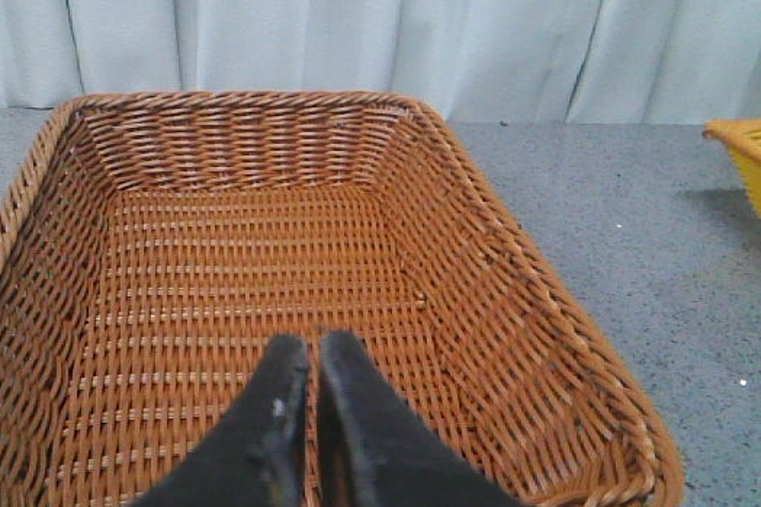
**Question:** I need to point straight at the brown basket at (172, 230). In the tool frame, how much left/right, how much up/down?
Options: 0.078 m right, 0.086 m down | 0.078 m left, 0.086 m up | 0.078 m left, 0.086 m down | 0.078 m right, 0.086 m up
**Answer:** 0.078 m left, 0.086 m down

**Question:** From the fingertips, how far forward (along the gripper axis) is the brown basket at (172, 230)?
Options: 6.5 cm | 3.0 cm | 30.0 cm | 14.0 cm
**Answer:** 30.0 cm

